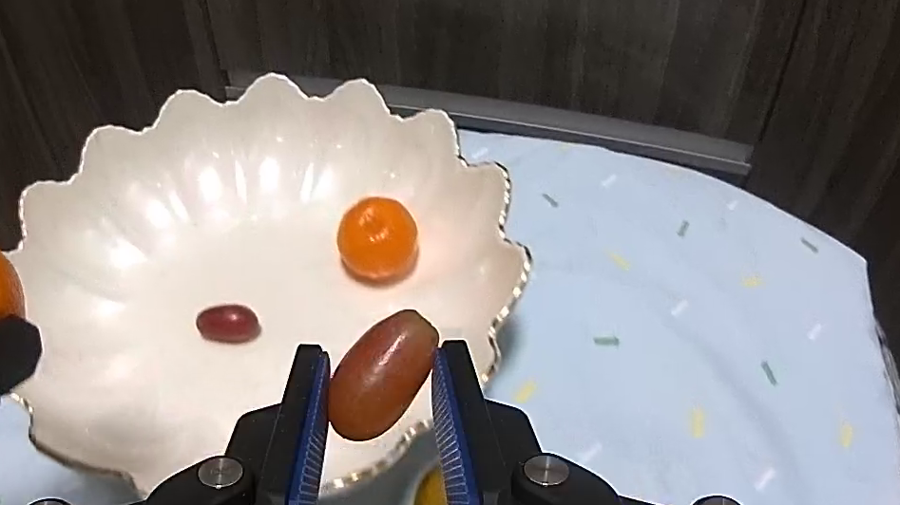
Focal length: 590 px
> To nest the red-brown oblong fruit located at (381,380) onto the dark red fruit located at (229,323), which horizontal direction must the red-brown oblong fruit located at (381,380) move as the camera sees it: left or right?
left
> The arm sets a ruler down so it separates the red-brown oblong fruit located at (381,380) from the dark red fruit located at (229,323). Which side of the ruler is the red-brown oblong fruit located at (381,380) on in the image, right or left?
right
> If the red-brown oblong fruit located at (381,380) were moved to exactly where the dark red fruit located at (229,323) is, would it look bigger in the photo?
no
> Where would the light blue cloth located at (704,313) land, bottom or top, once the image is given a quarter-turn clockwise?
bottom
